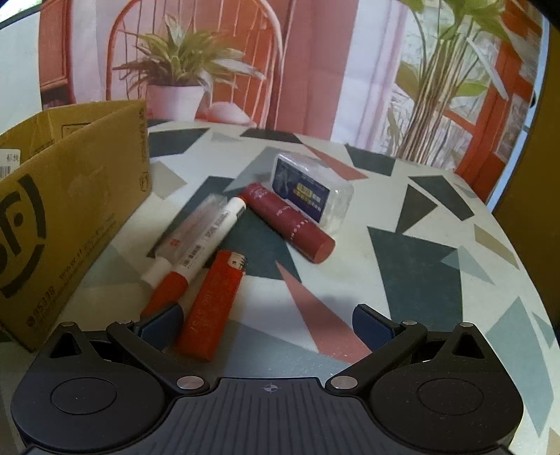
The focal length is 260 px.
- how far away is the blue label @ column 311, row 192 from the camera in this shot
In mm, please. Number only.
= 214
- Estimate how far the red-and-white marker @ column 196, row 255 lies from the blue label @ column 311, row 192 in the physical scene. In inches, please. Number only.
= 4.2
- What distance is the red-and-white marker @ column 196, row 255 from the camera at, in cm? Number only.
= 17.9
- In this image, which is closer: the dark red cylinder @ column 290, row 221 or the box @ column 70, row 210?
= box
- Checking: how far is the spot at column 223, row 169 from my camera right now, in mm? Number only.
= 322
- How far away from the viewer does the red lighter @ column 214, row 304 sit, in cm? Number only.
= 14.9
